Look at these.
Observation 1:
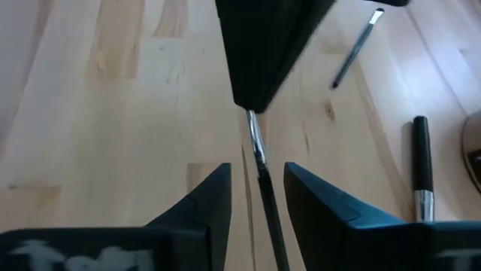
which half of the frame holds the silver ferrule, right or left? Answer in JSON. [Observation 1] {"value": "right"}
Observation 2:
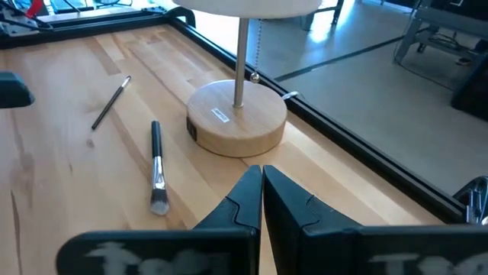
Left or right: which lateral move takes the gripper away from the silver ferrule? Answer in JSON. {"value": "right"}
